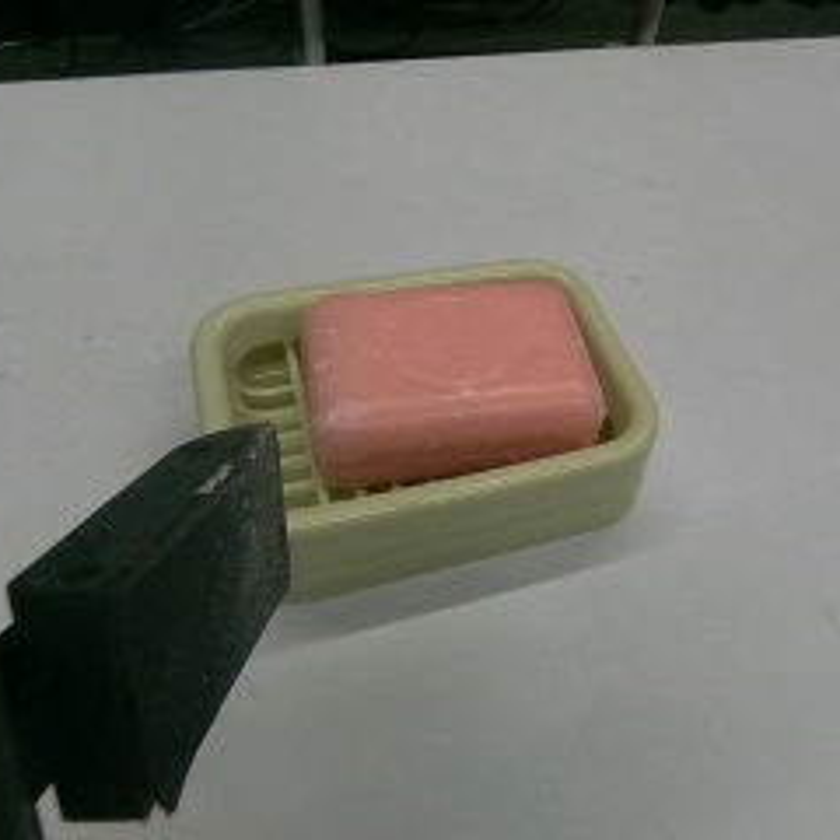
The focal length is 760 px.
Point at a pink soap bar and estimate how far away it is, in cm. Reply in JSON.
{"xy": [453, 383], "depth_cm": 19.6}
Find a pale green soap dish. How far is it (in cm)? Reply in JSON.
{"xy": [383, 533], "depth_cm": 19.0}
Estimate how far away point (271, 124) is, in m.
0.335
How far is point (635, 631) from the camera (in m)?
0.208
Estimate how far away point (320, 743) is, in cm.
18.0
